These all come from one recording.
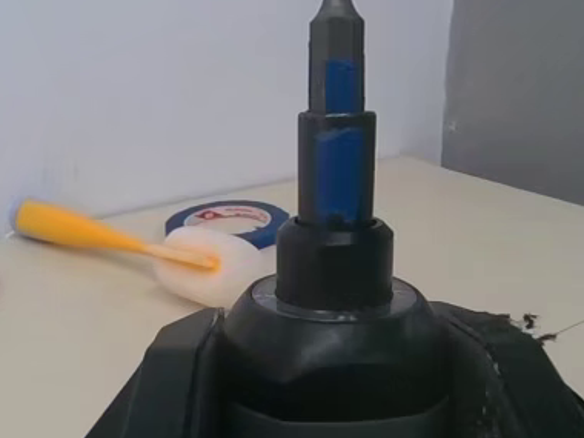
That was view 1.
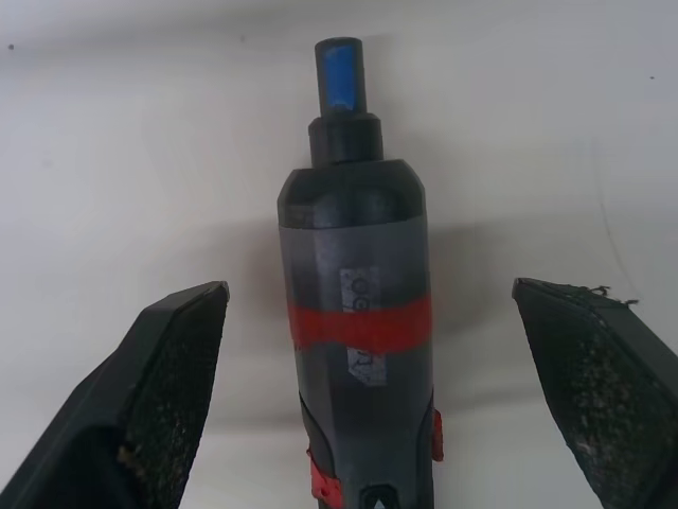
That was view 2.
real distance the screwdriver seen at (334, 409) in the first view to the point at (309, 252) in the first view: 20mm.
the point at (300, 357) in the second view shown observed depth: 103mm.
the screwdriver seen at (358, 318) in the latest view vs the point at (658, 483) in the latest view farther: The screwdriver seen at (358, 318) in the latest view.
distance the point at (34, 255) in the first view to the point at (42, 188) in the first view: 92mm.
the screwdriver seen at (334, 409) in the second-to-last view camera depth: 74mm.
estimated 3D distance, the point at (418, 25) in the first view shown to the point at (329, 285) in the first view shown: 755mm.
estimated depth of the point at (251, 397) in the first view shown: 78mm.
